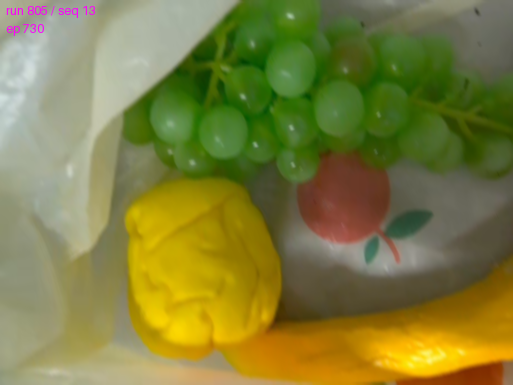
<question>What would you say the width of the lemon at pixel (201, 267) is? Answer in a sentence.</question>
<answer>The lemon at pixel (201, 267) is approximately 5.7 centimetres in width.</answer>
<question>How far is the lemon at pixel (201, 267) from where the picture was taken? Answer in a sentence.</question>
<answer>Measured from the camera, the lemon at pixel (201, 267) is 13.3 centimetres away.</answer>
